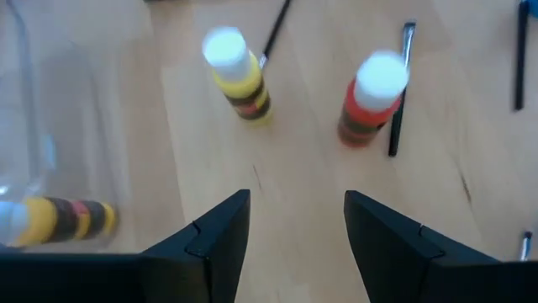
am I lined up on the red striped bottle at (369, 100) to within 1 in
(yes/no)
no
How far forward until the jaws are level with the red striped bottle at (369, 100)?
2.3 in
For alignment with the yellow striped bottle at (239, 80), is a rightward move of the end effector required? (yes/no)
no
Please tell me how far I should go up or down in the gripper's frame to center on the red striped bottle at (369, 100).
1.2 in up
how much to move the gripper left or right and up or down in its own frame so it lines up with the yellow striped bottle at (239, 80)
1.2 in to the left, then 1.6 in up
